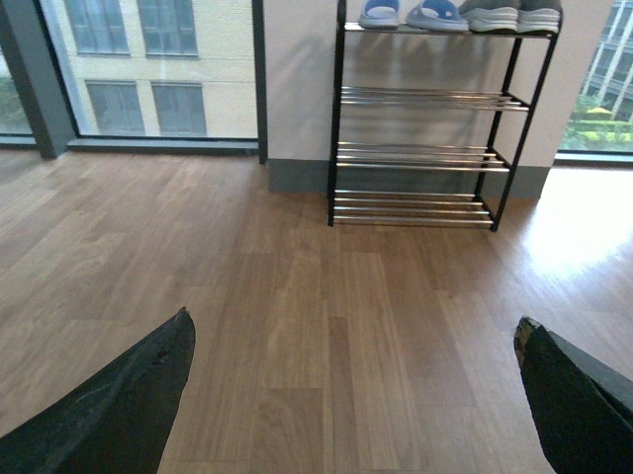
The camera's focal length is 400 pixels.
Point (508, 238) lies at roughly 110.0 cm from the camera.
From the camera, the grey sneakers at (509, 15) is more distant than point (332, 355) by 12.1 cm.
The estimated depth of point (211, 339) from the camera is 77.6 cm.
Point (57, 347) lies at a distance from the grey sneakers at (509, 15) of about 117.3 cm.
